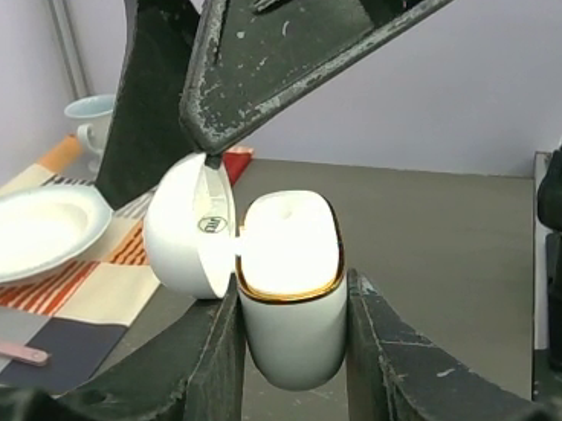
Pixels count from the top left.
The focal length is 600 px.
If I'm looking through this camera, how far away is point (133,51)?
Looks like 23 cm.
How much further from the lens than point (103,379) is the case @ (287,286)?
Looks like 3 cm.
Who is nearer to the camera, point (23,385) or point (494,398)?
That's point (494,398).
In terms of distance to the camera, which is greater: point (162,115) or point (417,37)?
Point (417,37) is the more distant one.
So how far away from us is point (132,141) in this picture?
The camera is 22 cm from point (132,141).
If I drew a straight line from point (417,37) to the case @ (287,286), how long would it be?
~73 cm
